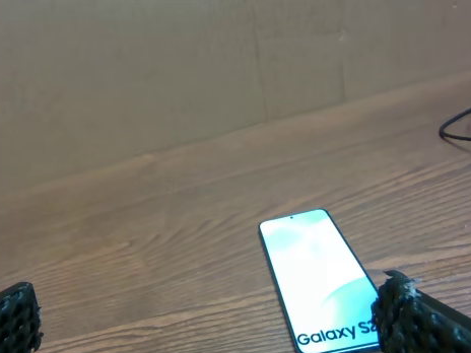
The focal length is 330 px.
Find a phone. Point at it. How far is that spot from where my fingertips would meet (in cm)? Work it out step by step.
Where the fingertips would meet: at (194, 300), depth ≈ 9.5 cm
Phone: at (324, 284), depth ≈ 27.7 cm
Forward = object depth - fingertip depth = 27.7 - 9.5 = 18.2 cm
Right of the fingertips ≈ 10.8 cm
Down from the fingertips ≈ 5.2 cm
Straight-line distance = sqrt(forward^2 + right^2 + down^2) = sqrt(18.2^2 + 10.8^2 + 5.2^2) = 21.8 cm
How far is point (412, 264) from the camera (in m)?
0.282
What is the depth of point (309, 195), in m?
0.399
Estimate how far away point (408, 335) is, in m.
0.080
